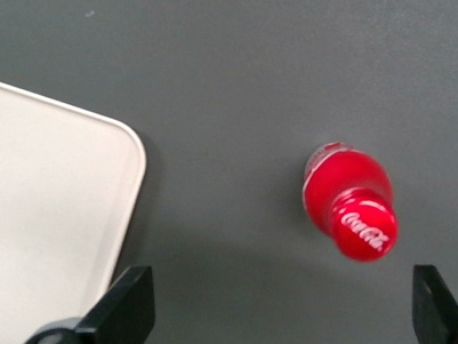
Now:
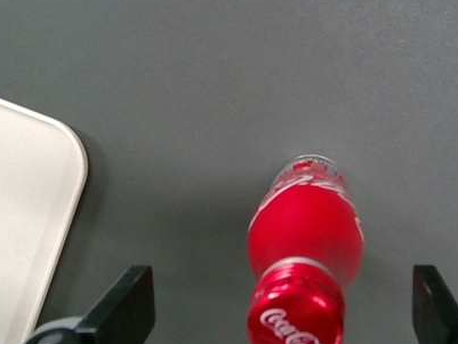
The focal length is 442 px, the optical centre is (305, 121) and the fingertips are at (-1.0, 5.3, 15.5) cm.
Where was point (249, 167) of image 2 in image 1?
[284, 154]
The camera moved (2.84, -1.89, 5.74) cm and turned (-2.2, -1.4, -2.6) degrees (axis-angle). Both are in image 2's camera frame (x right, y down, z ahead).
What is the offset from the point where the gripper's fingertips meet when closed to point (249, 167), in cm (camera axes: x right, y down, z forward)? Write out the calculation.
Same point in image 1: (284, 154)
Lens distortion: small
Corrected for the turn = (284, 154) rotated by (2.2, 1.4, 2.6) degrees = (294, 136)
Disparity in x = 294 - 249 = 45 px
Pixels from centre = 294 - 305 = -11 px
Depth = (focal length × move right - pixels from centre × move ahead) / disparity = (442 × 2.84 - (-11) × 5.74) / 45 = (1255.28 - (-63.14)) / 45 = 1318.42 / 45 = 29.3 cm
Right of the camera = (x - centre x) × depth / focal length = (249 - 305) × 29.3 / 442 = -3.7 cm
Down from the camera = (y - centre y) × depth / focal length = (167 - 121) × 29.3 / 442 = 3.0 cm
From the fingertips = (right, down, depth) - fingertips = (-3.7, 3.0, 29.3) - (-1.0, 5.3, 15.5) = (-2.7, -2.3, 13.8) cm
Between the fingers? no
